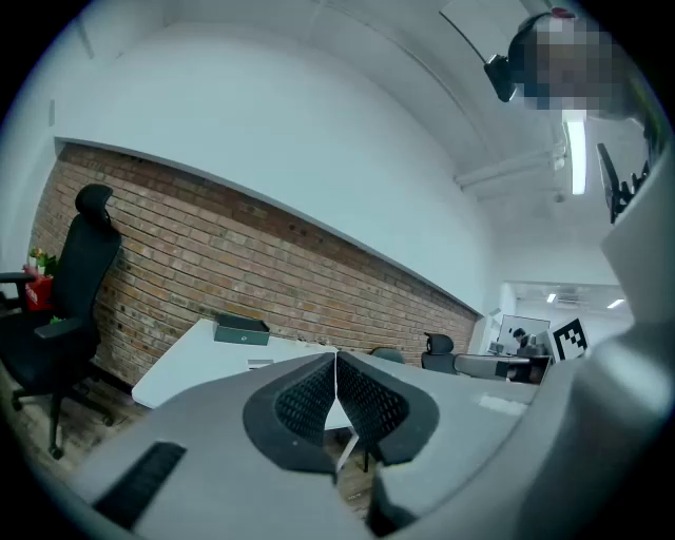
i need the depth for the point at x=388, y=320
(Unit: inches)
About 48.6 in.
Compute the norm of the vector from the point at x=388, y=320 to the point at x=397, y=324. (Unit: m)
About 0.117 m.
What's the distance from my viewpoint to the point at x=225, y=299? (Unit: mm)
About 750 mm.
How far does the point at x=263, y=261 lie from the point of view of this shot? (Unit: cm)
About 83.8 cm.
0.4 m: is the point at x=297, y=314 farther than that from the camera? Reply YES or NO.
YES.
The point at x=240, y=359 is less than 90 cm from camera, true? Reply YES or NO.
YES.
